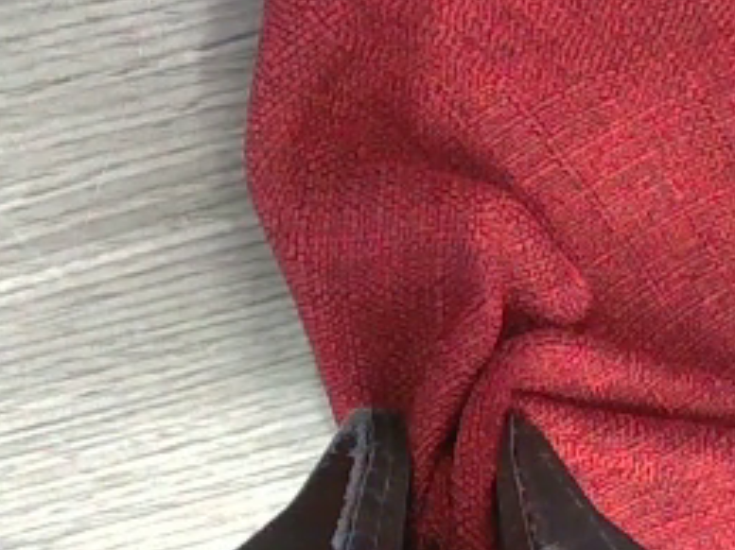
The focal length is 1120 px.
State how much farther from the camera the spot at (421,18) is than the spot at (608,540). -> around 0.041m
In the actual world, the spot at (421,18) is how far from the spot at (288,358)? -> around 0.053m
Not the pixel distance, the real one: how far is the spot at (614,406) from the spot at (549,364)? -> around 0.015m
